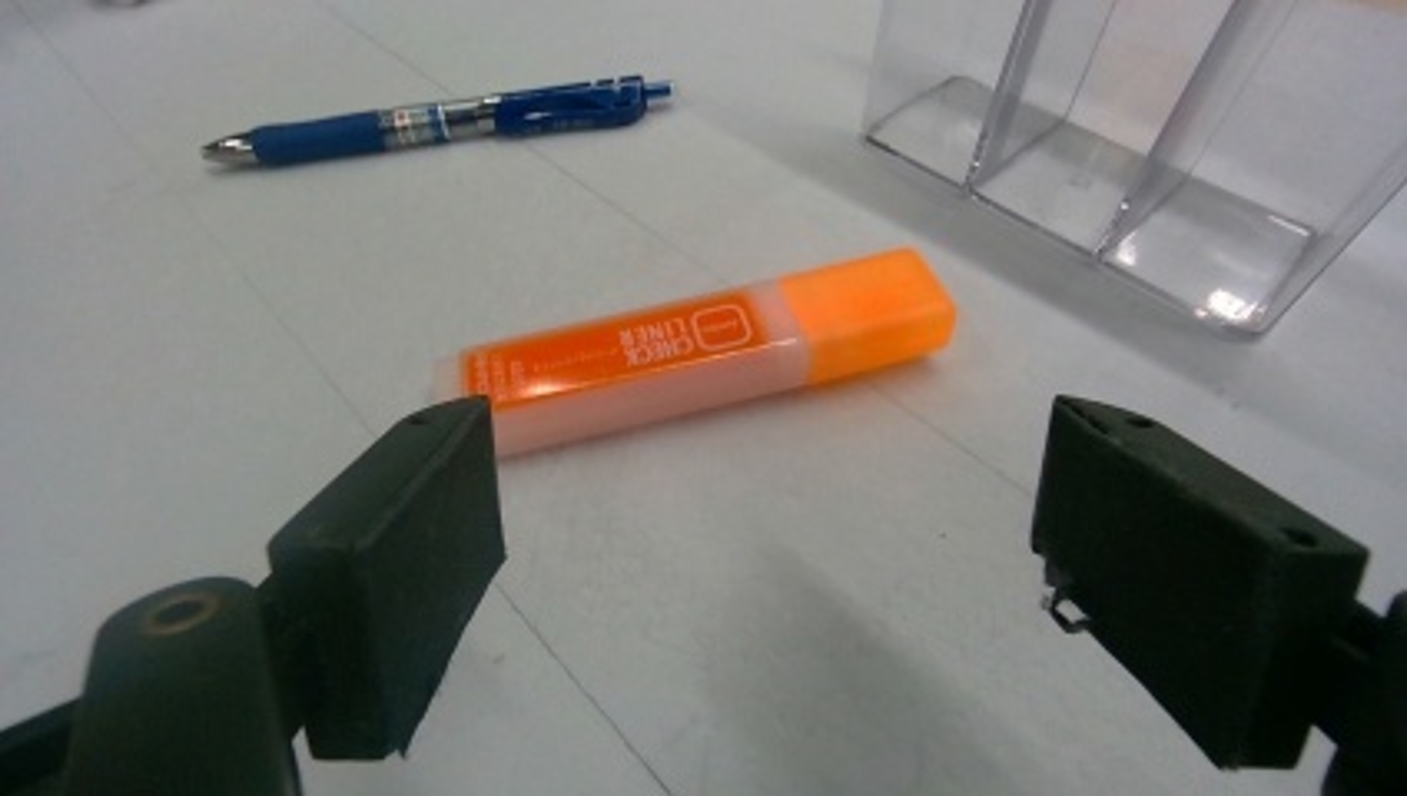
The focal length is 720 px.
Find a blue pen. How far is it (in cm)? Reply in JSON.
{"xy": [436, 117], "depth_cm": 22.9}
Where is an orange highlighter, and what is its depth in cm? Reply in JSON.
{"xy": [705, 346], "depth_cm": 15.6}
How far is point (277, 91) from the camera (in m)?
0.257
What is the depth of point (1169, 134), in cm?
16.6
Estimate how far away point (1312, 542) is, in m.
0.064
